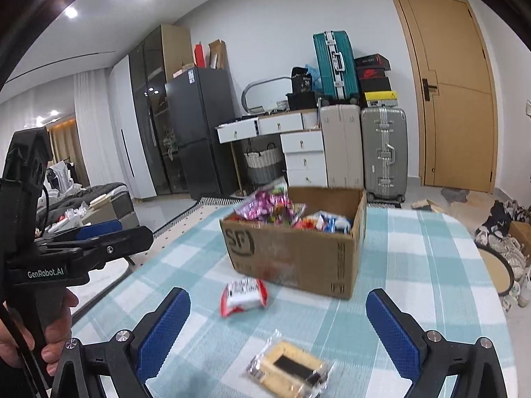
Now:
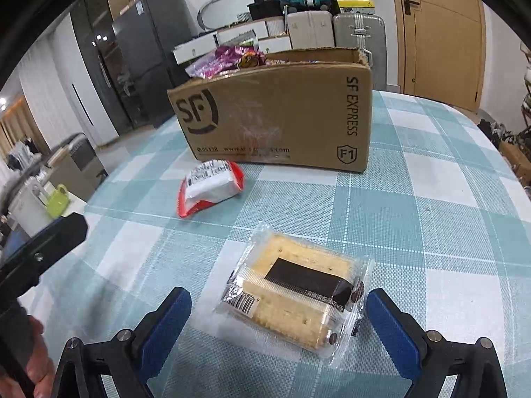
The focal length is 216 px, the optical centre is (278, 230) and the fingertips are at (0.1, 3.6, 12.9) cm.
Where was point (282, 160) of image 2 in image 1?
[294, 286]
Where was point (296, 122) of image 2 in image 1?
[305, 265]
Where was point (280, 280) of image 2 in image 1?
[280, 366]
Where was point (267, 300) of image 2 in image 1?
[271, 375]
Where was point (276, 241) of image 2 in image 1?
[283, 344]
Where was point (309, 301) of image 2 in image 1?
[294, 379]
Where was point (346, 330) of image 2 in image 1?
[311, 397]
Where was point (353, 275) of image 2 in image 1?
[322, 370]
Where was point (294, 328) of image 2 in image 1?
[282, 391]
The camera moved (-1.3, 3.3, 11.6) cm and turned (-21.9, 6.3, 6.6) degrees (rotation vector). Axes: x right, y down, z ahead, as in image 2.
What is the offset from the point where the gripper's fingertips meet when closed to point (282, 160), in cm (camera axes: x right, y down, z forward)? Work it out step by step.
In image 1: (294, 286)
Lens distortion: too large to triangulate
Depth by eye: about 22.7 cm
Right of the camera: about 0.4 cm
Down from the camera: about -7.7 cm
From the fingertips = (right, down, depth) - fingertips = (0.4, -7.7, 22.7) - (0.1, 3.6, 12.9) = (0.3, -11.3, 9.8) cm
Would closing now pinch that exact spot? no
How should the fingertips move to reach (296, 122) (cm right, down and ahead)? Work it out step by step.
In image 1: (305, 265)
Lens distortion: too large to triangulate
Depth by eye: about 18.4 cm
Right of the camera: about 1.7 cm
Down from the camera: about -10.2 cm
From the fingertips = (right, down, depth) - fingertips = (1.7, -10.2, 18.4) - (0.1, 3.6, 12.9) = (1.6, -13.8, 5.5) cm
Would closing now pinch that exact spot? no
